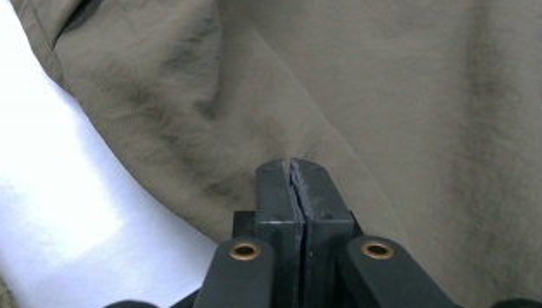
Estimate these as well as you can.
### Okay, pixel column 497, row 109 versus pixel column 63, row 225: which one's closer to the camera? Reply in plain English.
When pixel column 497, row 109 and pixel column 63, row 225 are compared by distance to the camera, the closer is pixel column 63, row 225.

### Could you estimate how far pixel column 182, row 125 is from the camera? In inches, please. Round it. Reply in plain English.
Pixel column 182, row 125 lies at roughly 5 in from the camera.

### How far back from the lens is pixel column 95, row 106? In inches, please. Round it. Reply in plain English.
The distance from the camera to pixel column 95, row 106 is 6 in.

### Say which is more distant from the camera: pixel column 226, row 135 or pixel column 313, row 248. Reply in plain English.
Between pixel column 313, row 248 and pixel column 226, row 135, the one that lies farther from the camera is pixel column 226, row 135.

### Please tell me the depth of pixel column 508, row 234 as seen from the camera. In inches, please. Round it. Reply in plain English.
The distance from the camera to pixel column 508, row 234 is 6 in.

